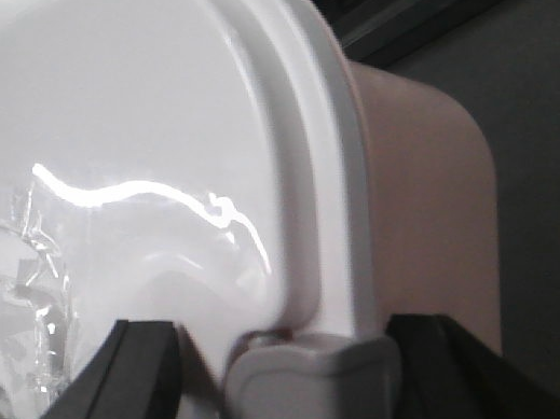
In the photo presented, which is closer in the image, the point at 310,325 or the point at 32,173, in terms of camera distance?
the point at 310,325

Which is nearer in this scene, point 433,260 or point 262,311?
point 262,311

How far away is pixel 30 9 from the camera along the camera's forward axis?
0.130 m

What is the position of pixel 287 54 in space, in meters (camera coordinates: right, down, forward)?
(0.001, -0.029, 0.101)

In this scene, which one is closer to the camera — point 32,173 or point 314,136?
point 314,136

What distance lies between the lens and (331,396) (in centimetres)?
8.4

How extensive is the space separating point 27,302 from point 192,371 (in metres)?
0.067

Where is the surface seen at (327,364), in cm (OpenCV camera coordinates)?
(0.7, 2.4, 8.4)

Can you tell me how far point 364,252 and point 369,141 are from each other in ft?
0.072

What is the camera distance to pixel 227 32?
0.331 feet

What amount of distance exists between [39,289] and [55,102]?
0.170ft

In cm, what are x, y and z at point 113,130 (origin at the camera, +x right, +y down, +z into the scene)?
(-3.8, -1.8, 12.1)

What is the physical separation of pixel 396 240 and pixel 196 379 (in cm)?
5.0

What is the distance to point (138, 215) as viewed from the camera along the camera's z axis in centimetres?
11.9

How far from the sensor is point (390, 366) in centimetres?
9.2

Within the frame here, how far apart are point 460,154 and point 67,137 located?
0.102 meters

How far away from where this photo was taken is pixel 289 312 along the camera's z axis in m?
0.095

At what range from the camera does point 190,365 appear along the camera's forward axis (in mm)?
110

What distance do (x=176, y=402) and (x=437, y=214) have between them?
7.4 centimetres

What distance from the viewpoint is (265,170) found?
0.098 meters

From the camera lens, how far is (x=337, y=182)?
96 millimetres
